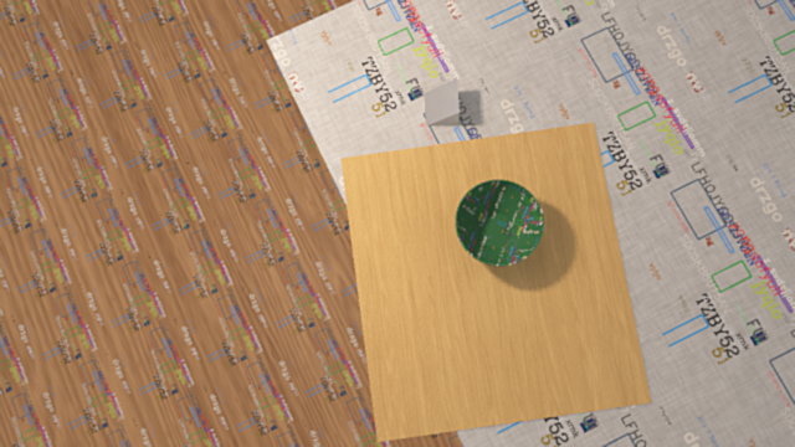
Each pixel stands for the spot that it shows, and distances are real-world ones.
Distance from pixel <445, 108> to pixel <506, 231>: 202 millimetres
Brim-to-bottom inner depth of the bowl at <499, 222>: 56 millimetres
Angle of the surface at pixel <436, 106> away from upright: 42 degrees
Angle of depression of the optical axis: 78 degrees
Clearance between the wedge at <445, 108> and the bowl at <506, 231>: 111 millimetres
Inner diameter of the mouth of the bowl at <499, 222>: 119 millimetres
